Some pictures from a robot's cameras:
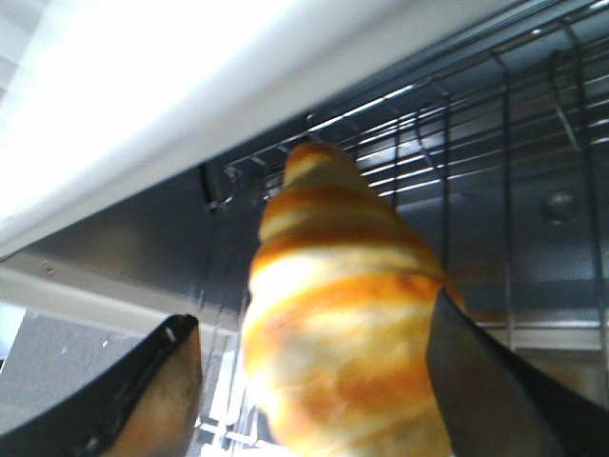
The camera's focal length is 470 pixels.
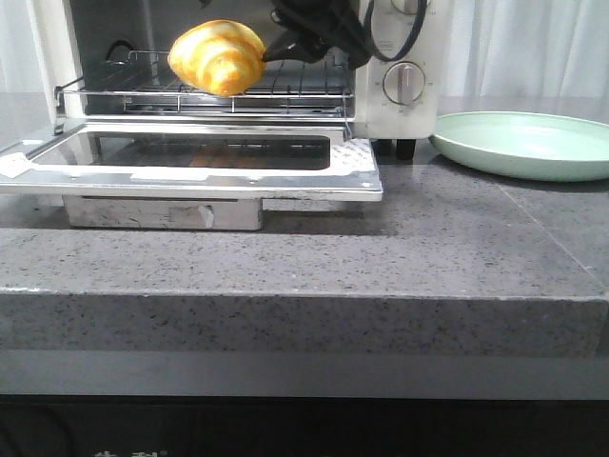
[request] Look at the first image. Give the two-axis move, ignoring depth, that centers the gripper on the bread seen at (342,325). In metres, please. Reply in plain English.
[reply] It needs 0.008 m right and 0.000 m up.
